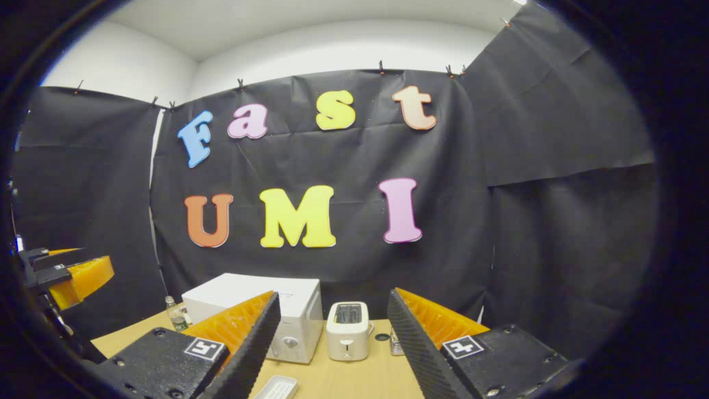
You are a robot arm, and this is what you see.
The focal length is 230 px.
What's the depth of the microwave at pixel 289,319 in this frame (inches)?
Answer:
18.1 inches
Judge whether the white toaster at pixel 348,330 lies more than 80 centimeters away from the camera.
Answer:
No
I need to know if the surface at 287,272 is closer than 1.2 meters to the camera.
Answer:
Yes
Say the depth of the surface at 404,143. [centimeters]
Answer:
92.5 centimeters
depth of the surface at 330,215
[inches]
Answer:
36.4 inches
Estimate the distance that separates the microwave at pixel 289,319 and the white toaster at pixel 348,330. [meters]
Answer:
0.172 meters
